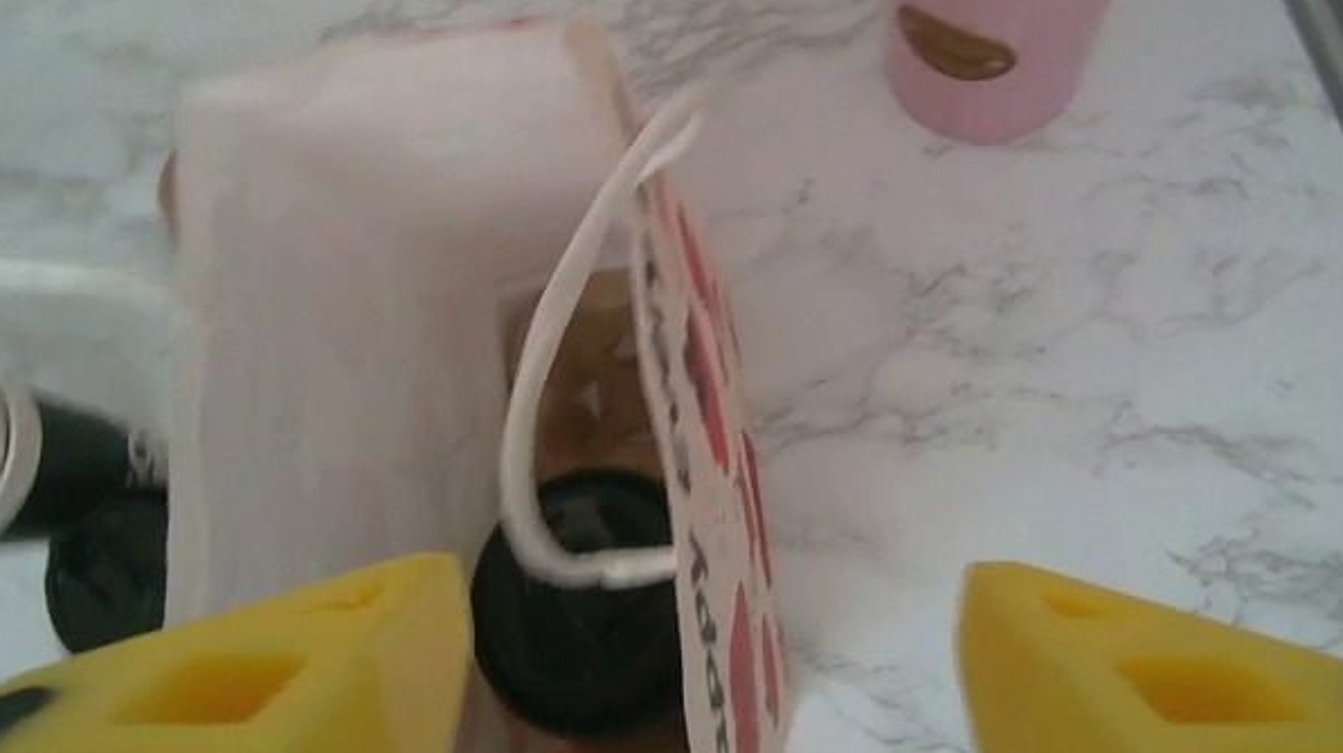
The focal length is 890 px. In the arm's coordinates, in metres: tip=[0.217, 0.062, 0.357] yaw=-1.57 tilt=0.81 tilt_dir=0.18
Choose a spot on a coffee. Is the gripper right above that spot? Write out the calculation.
Coffee: at (579, 619)
Where the gripper would land: (849, 598)
Offset right in the image ≈ -0.081 m
Offset up in the image ≈ -0.007 m
Image right, in the arm's axes = (cos(yaw), sin(yaw)) = (cos(-1.57), sin(-1.57)) = (0.001, -1.000)
Image up, in the arm's axes = (-sin(yaw), cos(yaw)) = (1.000, 0.001)
Move = offset right · image right + offset up · image up = -0.081 · (0.001, -1.000) + (-0.007) · (1.000, 0.001) = (-0.007, 0.081) m
New position = tip + move = (0.217, 0.062) + (-0.007, 0.081) = (0.210, 0.143) m
Length of the move = √((-0.007)² + 0.081²) = 0.081 m
Lined up (within 0.02 m)? 0.081 ≥ 0.02, so no
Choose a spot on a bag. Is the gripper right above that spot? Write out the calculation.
Bag: at (361, 277)
Where the gripper would land: (849, 598)
Offset right in the image ≈ -0.156 m
Offset up in the image ≈ 0.103 m
Image right, in the arm's axes = (cos(yaw), sin(yaw)) = (cos(-1.57), sin(-1.57)) = (0.001, -1.000)
Image up, in the arm's axes = (-sin(yaw), cos(yaw)) = (1.000, 0.001)
Move = offset right · image right + offset up · image up = -0.156 · (0.001, -1.000) + 0.103 · (1.000, 0.001) = (0.103, 0.156) m
New position = tip + move = (0.217, 0.062) + (0.103, 0.156) = (0.320, 0.218) m
Length of the move = √(0.103² + 0.156²) = 0.187 m
Lined up (within 0.02 m)? 0.187 ≥ 0.02, so no
